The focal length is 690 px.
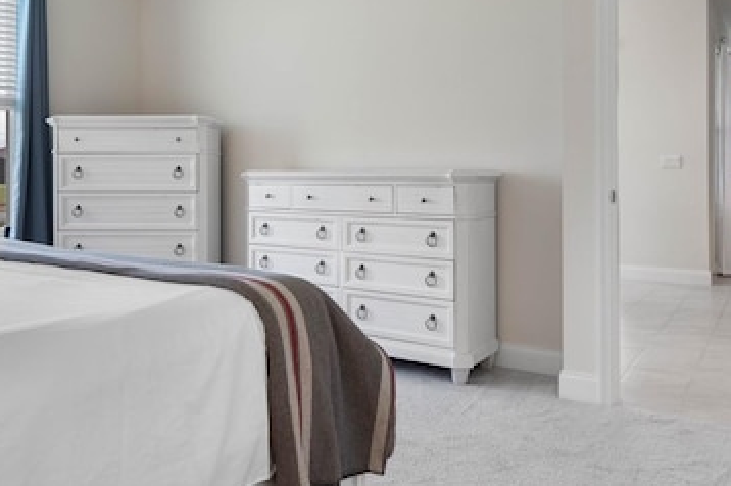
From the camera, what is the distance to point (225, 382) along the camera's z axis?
1395 millimetres

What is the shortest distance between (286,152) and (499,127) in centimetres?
138

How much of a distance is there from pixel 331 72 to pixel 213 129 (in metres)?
0.86

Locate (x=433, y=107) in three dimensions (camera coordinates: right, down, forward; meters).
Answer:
(0.37, -0.73, 3.66)

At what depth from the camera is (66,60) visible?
440cm

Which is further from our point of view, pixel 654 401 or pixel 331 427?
pixel 654 401

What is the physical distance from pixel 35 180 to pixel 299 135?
64.0 inches

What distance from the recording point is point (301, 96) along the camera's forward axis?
4.13 metres

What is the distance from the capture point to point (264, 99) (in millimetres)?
4278

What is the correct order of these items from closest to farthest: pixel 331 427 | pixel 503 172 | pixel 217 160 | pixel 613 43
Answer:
pixel 331 427 < pixel 613 43 < pixel 503 172 < pixel 217 160

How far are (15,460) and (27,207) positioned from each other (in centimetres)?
354

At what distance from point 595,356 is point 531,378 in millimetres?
455

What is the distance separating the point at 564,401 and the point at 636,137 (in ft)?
13.9

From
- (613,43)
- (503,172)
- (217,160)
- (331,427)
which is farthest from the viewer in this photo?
(217,160)

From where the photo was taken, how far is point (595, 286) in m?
2.92

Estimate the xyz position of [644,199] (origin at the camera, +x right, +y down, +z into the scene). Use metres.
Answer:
(2.61, -0.42, 6.47)

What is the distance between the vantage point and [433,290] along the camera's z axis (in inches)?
127

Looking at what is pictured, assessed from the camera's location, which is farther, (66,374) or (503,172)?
(503,172)

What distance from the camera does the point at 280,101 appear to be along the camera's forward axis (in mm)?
4213

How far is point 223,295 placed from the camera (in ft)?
4.88

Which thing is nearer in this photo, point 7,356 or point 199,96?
point 7,356

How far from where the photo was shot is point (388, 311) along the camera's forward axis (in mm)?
3373

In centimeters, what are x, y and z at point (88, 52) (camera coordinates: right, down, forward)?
(-184, -127, 453)
